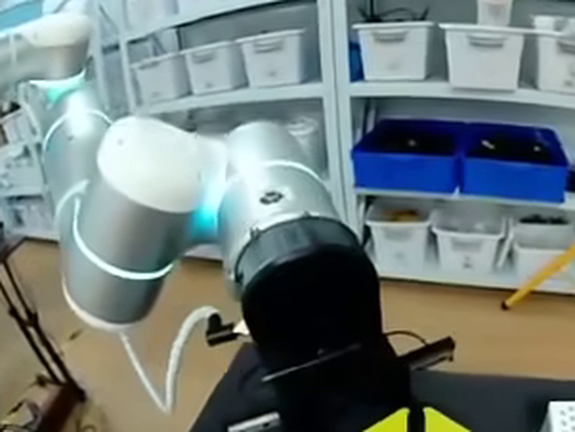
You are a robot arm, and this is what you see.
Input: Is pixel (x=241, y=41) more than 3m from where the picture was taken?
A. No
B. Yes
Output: A
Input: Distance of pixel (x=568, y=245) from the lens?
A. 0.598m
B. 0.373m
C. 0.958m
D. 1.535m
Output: D
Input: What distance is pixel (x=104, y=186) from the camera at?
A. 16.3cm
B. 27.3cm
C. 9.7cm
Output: B
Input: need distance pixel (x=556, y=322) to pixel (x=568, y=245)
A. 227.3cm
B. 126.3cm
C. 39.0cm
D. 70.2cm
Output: C
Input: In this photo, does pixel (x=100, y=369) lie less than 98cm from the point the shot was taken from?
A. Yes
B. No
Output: B
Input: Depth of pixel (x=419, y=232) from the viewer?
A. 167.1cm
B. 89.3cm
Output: A
